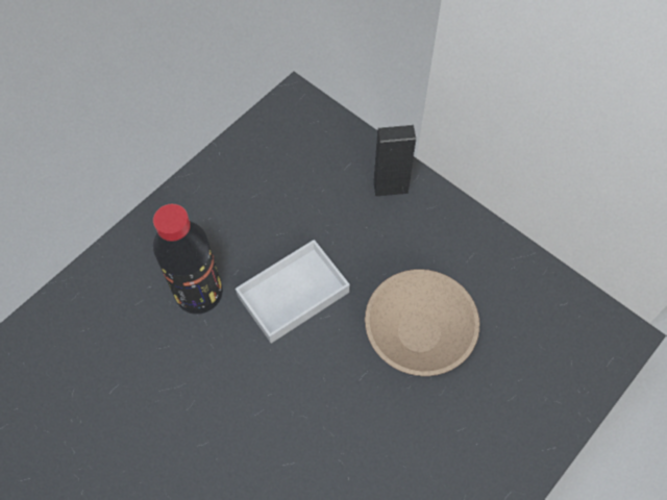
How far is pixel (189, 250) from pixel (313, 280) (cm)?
Roughly 16.8 centimetres.
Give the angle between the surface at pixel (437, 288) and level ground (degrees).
Roughly 46°.
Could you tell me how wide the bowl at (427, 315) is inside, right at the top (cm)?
Roughly 10.6 centimetres.
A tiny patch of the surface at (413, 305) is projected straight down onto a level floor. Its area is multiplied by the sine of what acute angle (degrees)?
Roughly 50°.
